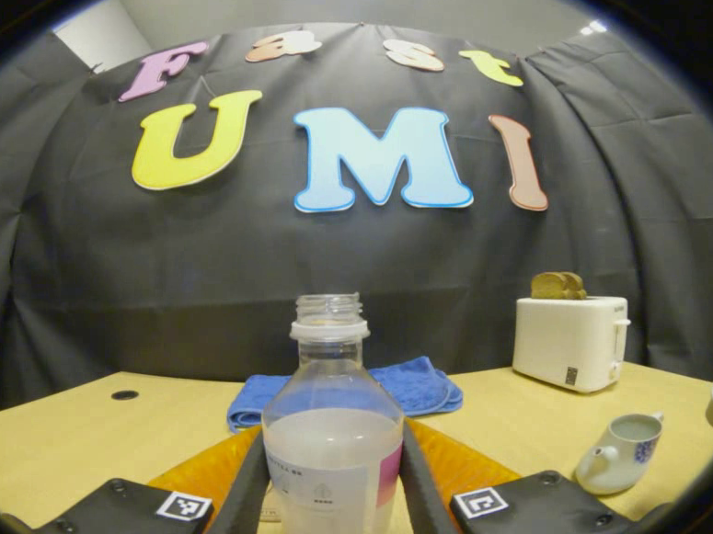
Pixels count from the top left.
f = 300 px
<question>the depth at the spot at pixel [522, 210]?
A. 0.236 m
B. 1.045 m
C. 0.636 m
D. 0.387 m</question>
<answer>C.</answer>
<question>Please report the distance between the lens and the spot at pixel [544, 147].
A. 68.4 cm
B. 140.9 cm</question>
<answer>A.</answer>
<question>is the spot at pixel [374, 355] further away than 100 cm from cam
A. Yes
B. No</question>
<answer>B.</answer>
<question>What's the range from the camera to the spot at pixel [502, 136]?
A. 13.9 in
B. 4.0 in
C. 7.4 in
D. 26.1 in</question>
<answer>D.</answer>
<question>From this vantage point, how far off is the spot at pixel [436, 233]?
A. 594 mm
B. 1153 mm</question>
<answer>A.</answer>
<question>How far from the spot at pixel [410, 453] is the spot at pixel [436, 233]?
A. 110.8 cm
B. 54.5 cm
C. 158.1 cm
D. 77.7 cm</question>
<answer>B.</answer>
